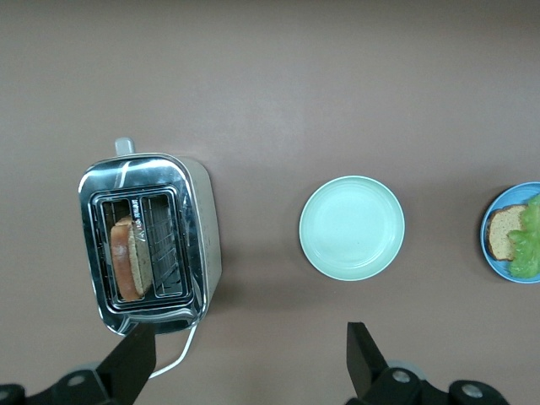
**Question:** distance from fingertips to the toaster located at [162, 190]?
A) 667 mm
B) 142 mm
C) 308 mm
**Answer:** C

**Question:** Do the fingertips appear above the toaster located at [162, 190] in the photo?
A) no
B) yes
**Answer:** A

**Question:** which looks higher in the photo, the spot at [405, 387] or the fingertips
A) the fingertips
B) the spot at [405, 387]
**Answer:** A

